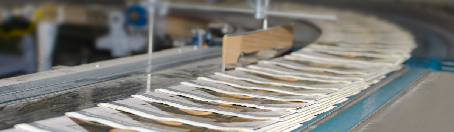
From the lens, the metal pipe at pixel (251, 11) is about 106 cm away.
